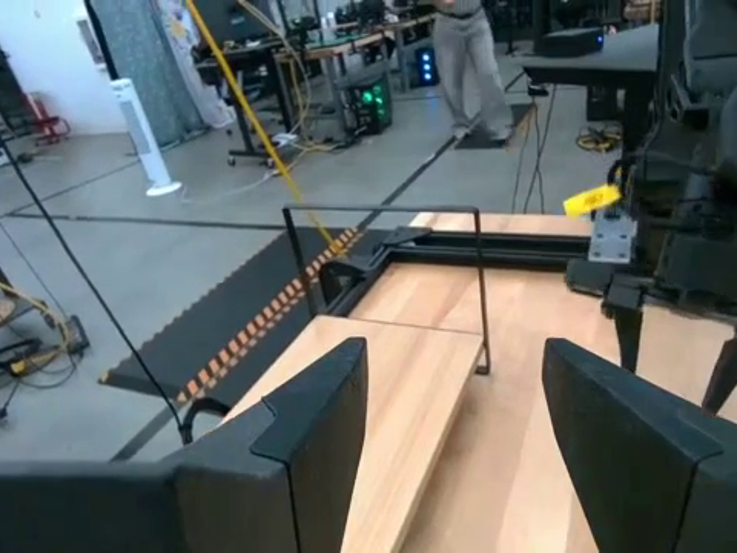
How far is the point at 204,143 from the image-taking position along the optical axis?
17.857 ft

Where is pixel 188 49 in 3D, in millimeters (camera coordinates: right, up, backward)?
(-1748, 2210, -5003)

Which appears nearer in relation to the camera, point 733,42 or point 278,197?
point 733,42

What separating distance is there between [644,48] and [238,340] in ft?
5.798

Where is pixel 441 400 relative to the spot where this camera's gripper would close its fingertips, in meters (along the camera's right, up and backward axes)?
(0.043, -0.085, -0.311)

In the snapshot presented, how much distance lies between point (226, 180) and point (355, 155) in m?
1.104

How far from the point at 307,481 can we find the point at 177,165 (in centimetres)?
537.0

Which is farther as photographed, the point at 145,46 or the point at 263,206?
the point at 145,46

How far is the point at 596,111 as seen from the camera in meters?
3.802

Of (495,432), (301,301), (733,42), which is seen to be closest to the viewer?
(733,42)

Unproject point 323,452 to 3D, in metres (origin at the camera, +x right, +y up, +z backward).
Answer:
(-0.006, -0.025, -0.071)

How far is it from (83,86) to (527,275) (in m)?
6.246

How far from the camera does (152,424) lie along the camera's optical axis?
1.812m

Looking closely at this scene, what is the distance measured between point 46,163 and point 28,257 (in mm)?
2571

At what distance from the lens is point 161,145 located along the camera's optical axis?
5.345m

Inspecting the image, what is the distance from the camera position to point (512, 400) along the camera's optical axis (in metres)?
0.462

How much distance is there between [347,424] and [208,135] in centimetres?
596.9

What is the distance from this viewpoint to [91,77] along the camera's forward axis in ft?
18.092

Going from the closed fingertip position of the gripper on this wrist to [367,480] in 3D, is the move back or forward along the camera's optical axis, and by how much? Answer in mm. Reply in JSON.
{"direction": "forward", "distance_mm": 255}

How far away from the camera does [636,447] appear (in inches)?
2.67

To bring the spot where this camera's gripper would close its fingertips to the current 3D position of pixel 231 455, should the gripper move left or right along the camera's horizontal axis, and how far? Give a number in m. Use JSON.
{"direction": "left", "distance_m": 0.036}

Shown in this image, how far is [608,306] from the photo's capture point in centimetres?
34.6

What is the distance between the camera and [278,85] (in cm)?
455.7

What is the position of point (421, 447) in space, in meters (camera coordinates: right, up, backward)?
(0.041, -0.132, -0.378)

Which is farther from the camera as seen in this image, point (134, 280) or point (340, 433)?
point (134, 280)

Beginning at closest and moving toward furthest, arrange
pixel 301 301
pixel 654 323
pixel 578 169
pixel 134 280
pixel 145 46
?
pixel 654 323 → pixel 301 301 → pixel 134 280 → pixel 578 169 → pixel 145 46

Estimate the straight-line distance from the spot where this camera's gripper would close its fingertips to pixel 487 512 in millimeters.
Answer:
311
